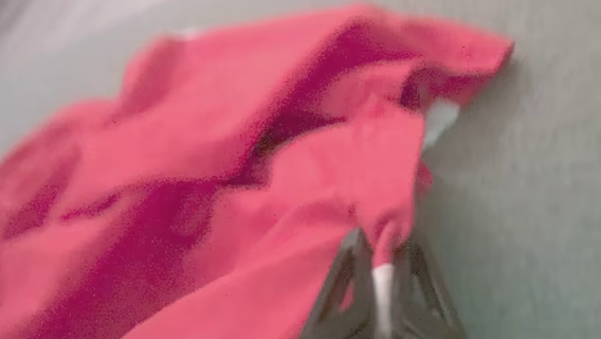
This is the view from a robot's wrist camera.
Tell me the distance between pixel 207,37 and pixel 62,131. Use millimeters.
82 millimeters
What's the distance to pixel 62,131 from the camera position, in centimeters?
26.7 centimeters
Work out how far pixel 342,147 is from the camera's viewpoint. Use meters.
0.168 meters
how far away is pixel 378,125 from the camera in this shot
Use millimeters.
169 millimeters
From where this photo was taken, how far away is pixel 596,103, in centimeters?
17.7 centimeters
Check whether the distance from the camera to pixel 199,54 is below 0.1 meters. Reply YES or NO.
NO
